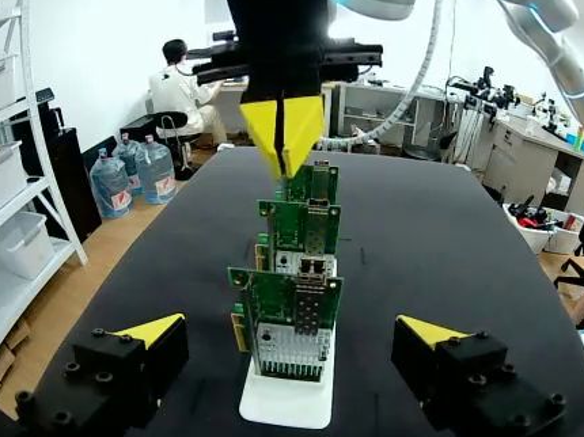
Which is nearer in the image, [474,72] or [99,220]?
[99,220]

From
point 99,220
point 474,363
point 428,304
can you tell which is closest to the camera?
point 474,363

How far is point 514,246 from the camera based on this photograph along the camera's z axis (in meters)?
0.41

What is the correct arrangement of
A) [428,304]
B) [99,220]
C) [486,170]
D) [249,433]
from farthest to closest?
[486,170] > [99,220] > [428,304] > [249,433]

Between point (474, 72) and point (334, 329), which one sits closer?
point (334, 329)

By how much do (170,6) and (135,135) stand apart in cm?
170.6

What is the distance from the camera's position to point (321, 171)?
0.27 metres

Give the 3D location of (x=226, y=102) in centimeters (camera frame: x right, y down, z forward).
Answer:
(-69.6, -123.0, 279.9)

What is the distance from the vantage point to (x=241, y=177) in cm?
60.7

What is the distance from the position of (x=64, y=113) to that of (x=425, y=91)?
9.994 ft

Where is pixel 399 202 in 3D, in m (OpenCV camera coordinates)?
(0.208, -0.030, 0.523)

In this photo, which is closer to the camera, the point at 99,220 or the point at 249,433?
the point at 249,433

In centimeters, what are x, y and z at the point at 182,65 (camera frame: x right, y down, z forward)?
(-90.4, -126.5, 200.3)

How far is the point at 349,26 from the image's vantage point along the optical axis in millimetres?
2364

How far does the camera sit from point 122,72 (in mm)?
1995

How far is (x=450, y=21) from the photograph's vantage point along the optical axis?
6.878 feet

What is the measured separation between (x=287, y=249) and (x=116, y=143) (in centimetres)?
254.0

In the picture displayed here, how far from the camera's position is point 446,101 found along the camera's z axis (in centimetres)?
212.2

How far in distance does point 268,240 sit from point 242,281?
0.252ft

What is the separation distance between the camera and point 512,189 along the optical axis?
155.5 centimetres

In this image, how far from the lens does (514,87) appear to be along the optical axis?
1.54 metres

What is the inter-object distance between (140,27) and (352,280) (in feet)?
9.71

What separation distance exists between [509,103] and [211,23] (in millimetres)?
3068
